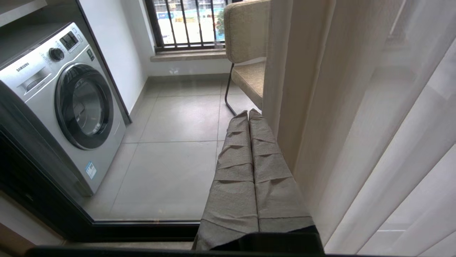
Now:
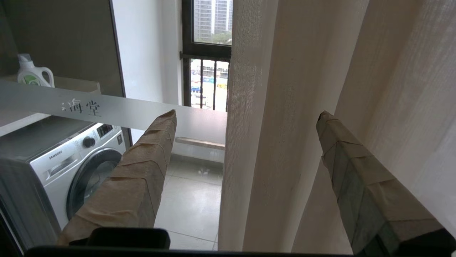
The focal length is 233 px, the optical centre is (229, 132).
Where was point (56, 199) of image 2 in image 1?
[45, 117]
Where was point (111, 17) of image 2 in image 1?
out of view
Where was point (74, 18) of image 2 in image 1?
out of view
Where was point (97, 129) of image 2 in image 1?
[61, 40]
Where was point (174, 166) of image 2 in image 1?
[157, 87]
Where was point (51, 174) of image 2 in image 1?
[27, 89]
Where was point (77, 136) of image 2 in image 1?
[39, 47]
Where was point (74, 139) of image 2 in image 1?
[37, 50]
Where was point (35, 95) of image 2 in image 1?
out of view
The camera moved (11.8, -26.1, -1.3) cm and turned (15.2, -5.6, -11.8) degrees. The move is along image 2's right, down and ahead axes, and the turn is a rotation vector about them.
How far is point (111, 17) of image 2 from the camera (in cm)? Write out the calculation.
Same point in image 1: out of view, so can't triangulate
Estimated depth ≈ 132.5 cm
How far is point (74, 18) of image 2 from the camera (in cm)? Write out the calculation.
Same point in image 1: out of view, so can't triangulate
Estimated depth ≈ 131.9 cm
